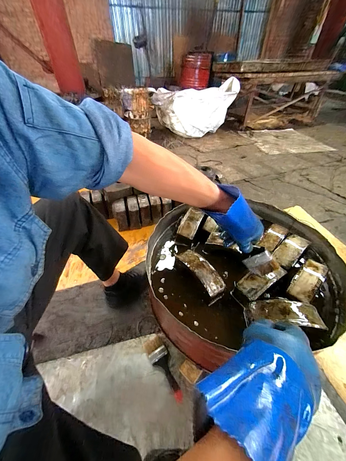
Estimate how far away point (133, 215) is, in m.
1.202
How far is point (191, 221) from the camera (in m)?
0.660
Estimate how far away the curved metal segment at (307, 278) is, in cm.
51.2
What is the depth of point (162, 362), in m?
0.654
